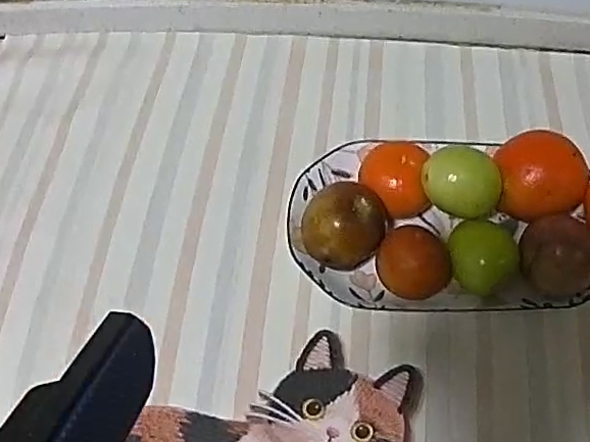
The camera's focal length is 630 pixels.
### Any idea how wide the green apple near [458, 175] is? Tell me briefly.
The green apple near [458, 175] has a width of 60 mm.

### Could you estimate how far the green apple near [458, 175] is from the camera? Tell me briefly.
The green apple near [458, 175] appears at a camera distance of 456 mm.

### At what distance from the camera does the piled fruit plate appear? Tell me briefly.
Along the camera's viewing axis, the piled fruit plate is 453 mm out.

